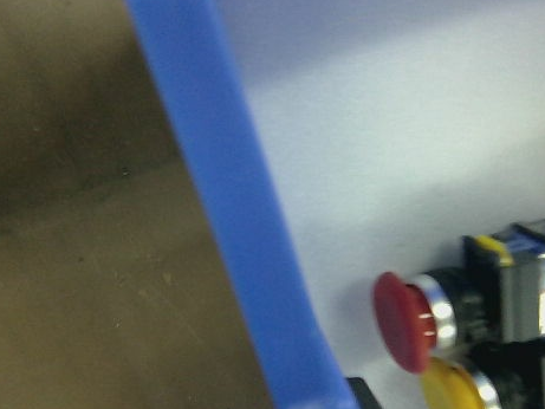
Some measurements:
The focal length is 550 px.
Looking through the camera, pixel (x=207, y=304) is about 25 centimetres away.
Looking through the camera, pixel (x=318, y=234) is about 22 centimetres away.
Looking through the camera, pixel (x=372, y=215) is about 22 centimetres away.
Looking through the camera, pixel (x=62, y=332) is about 25 centimetres away.
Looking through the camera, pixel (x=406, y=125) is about 21 centimetres away.
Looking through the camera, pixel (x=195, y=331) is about 26 centimetres away.
